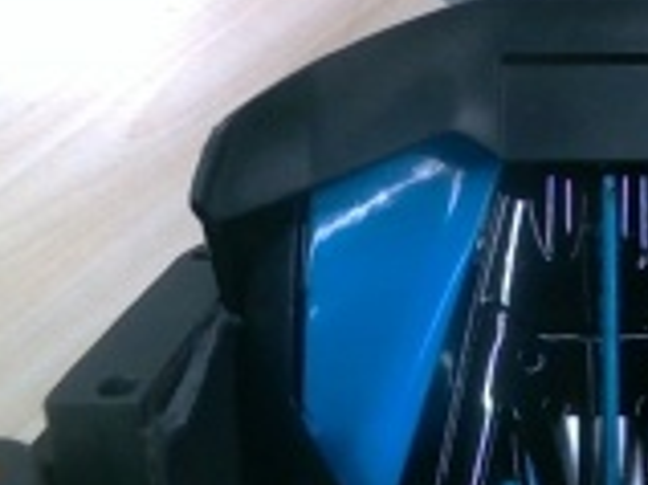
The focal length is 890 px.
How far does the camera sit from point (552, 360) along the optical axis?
2.90 inches

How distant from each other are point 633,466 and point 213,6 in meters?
0.26

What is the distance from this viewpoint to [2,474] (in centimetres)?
7.1

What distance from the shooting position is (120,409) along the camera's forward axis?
0.07 m

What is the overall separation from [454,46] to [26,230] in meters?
0.21

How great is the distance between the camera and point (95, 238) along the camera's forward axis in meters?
0.26

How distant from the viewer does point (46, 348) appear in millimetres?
242

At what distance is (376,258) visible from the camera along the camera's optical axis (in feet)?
0.25

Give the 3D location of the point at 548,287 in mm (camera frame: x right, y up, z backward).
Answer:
(19, -4, -74)

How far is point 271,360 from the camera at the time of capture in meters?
0.08

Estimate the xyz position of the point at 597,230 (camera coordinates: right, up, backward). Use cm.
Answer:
(2.3, 0.1, -7.3)

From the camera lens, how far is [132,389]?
0.236 ft

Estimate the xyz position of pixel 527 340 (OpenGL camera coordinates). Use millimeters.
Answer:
(18, -8, -74)

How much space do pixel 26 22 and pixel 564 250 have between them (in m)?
0.26

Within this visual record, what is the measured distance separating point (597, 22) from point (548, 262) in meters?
0.02

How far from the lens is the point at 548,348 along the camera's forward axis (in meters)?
0.07

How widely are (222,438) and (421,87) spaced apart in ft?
0.11

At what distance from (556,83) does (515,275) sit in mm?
17
